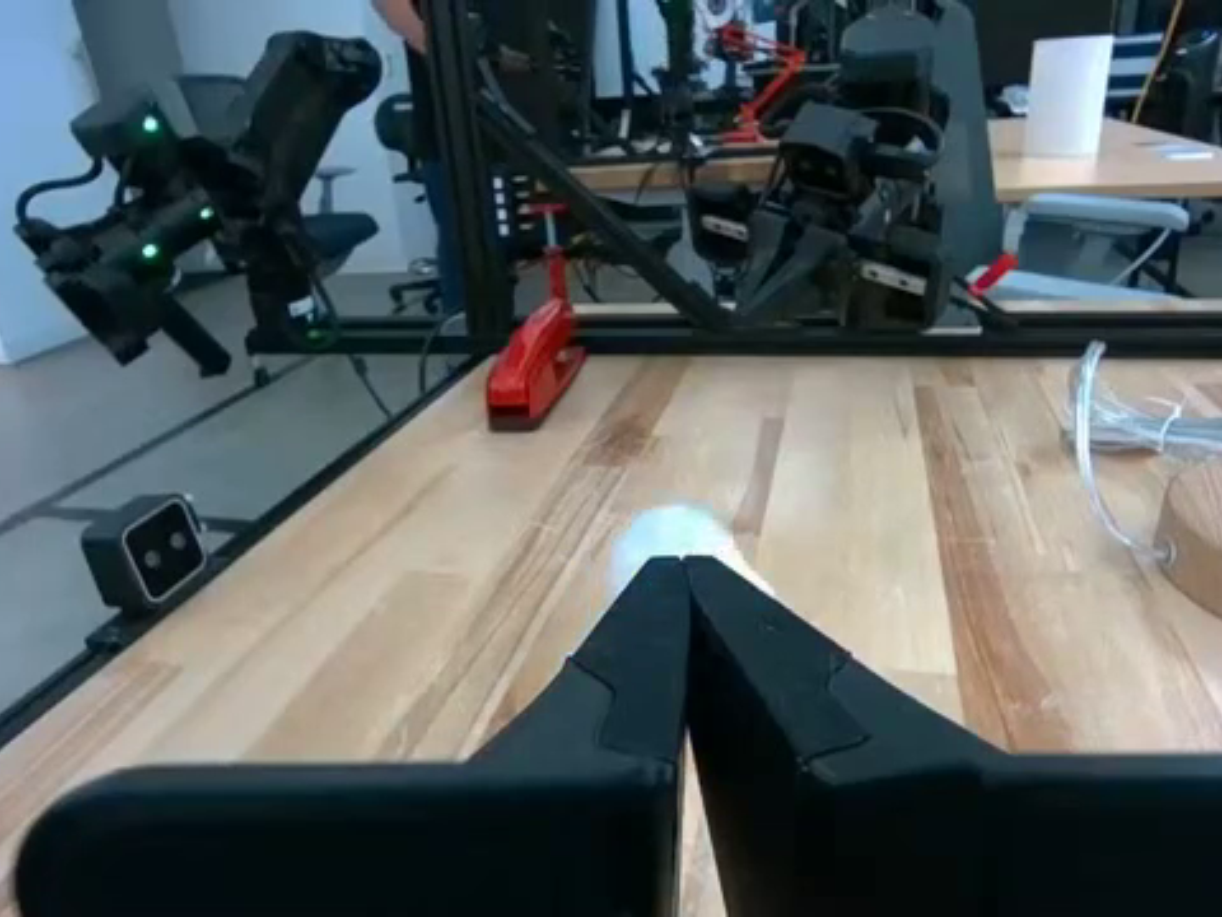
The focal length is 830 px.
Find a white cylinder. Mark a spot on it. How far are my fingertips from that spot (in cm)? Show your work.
Where the fingertips would meet: at (705, 595), depth ~ 10.9 cm
White cylinder: at (1070, 59), depth ~ 188.4 cm
Ahead = object depth - fingertip depth = 188.4 - 10.9 = 177.5 cm
Right of the fingertips ~ 101.4 cm
Down from the fingertips ~ -92.5 cm
Total distance = sqrt(ahead**2 + right**2 + down**2) = sqrt(177.5**2 + 101.4**2 + (-92.5)**2) = 224.4 cm
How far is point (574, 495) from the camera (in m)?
0.52
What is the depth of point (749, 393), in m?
0.65
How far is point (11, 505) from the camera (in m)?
2.28
